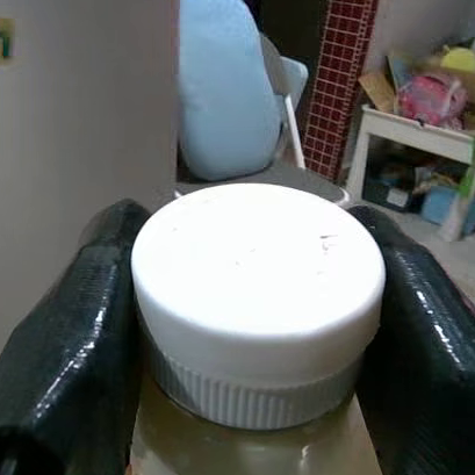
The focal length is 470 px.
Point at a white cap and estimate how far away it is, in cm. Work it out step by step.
Position in the image: (258, 279)
Endpoints: (139, 306), (379, 306)
Apparent size = 379 - 139 = 240 px
Real size ≈ 3.2 cm
Depth = focal length · real size / apparent size = 470 · 3.2 / 240 = 6.3 cm
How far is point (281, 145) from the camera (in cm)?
128.4
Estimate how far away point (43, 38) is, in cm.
50.0
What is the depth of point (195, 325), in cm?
5.7
